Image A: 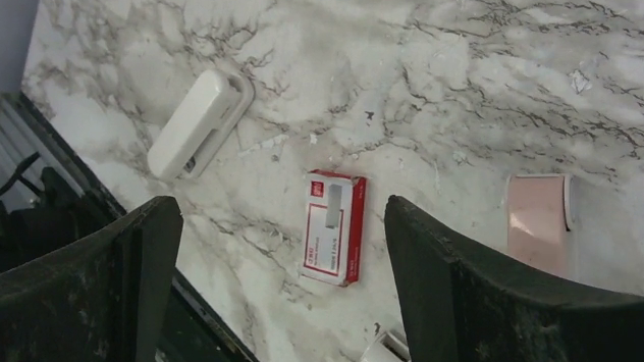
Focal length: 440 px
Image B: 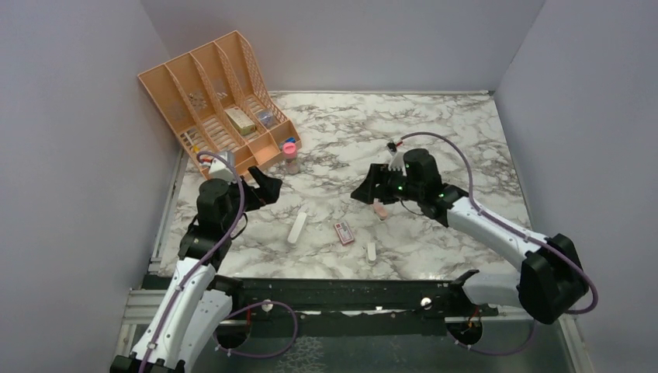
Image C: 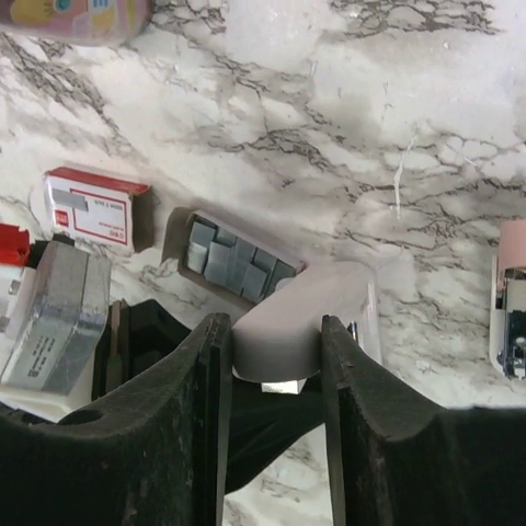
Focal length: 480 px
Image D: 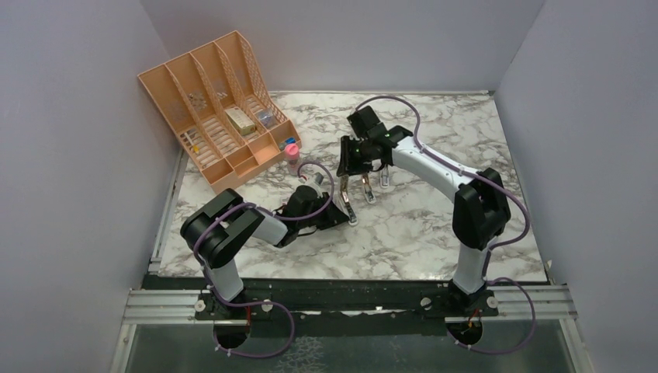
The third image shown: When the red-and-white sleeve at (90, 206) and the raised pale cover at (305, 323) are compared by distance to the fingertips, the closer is the raised pale cover.
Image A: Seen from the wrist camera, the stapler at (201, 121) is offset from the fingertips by 2.5 inches to the left.
